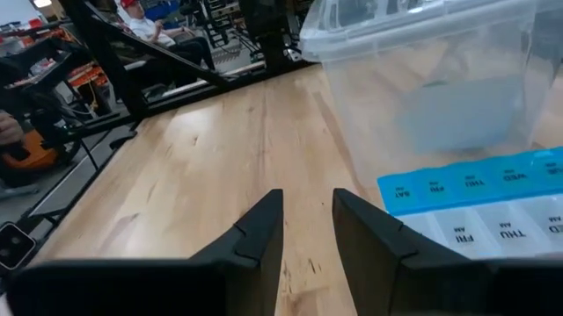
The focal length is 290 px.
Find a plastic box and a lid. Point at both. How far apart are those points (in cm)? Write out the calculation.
Plastic box: pixel (441, 66), depth ≈ 20.2 cm
Lid: pixel (350, 27), depth ≈ 19.4 cm
Gap across the image ≈ 7.1 cm
Depth gap = 20.2 - 19.4 = 0.8 cm
Straight-line distance = sqrt(gap across the image^2 + depth gap^2) = sqrt(7.1^2 + 0.8^2) = 7.1 cm
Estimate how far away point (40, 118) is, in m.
0.698
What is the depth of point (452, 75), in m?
0.206
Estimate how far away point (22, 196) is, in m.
2.515
